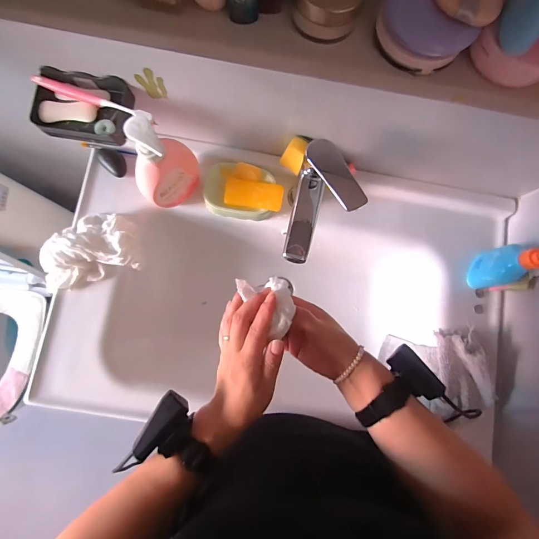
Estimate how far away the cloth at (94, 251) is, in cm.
55.2
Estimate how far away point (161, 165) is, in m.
0.456
